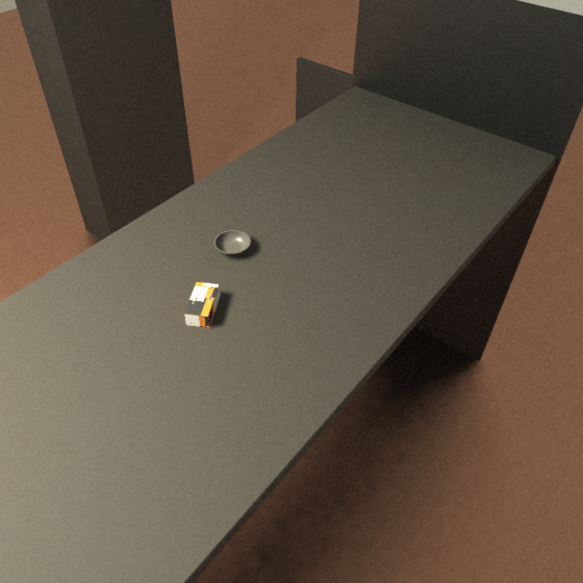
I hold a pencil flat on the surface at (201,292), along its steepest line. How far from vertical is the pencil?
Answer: 90°
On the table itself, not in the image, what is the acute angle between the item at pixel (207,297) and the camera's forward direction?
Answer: 8°
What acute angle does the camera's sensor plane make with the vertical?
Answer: 45°
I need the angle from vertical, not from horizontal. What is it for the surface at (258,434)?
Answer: 90°
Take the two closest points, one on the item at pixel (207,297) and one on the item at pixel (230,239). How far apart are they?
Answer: 108 millimetres
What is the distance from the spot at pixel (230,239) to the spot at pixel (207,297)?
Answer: 217 millimetres
